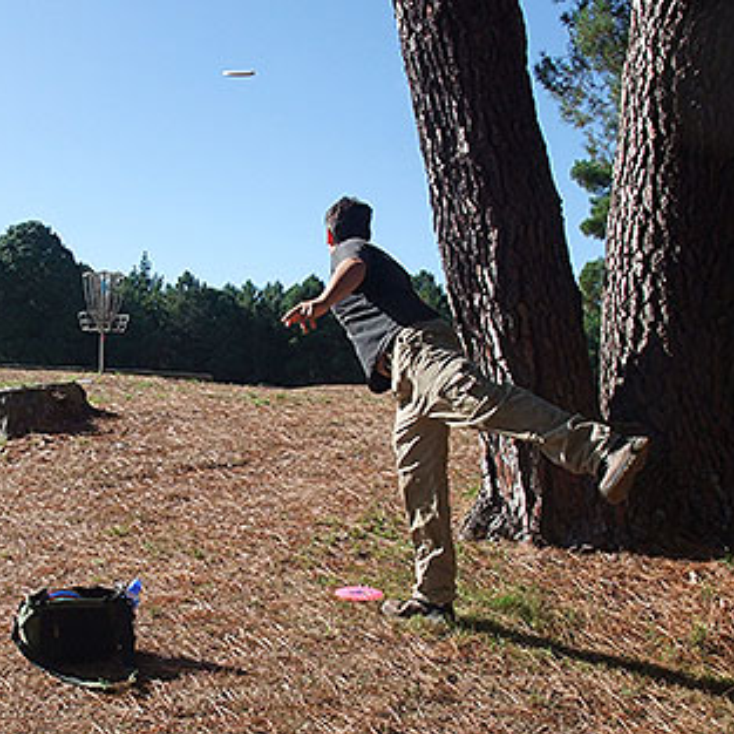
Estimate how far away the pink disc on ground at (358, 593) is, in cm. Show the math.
Endpoints: (333, 593), (384, 595)
Actual span: about 19.1 cm
Apparent span = sqrt((384 - 333)^2 + (595 - 593)^2) = 51 px
Focal length: about 850 px
Depth = focal length * actual span / apparent span = 850 * 19.1 / 51 = 318.3 cm
